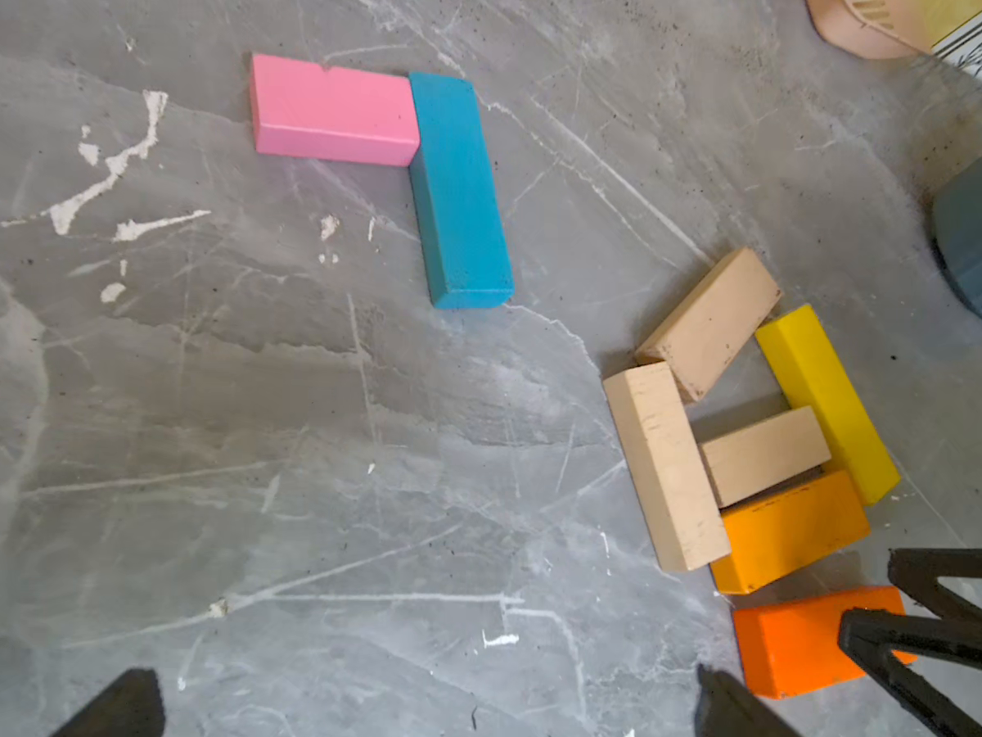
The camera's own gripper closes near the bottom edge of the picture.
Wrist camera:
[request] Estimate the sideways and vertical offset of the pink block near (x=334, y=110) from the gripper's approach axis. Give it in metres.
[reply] left: 0.030 / up: 0.083
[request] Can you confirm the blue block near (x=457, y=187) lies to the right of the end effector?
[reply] yes
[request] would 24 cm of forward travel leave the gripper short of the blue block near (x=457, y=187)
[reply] no
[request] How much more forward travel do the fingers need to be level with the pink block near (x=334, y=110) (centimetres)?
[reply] 15.8
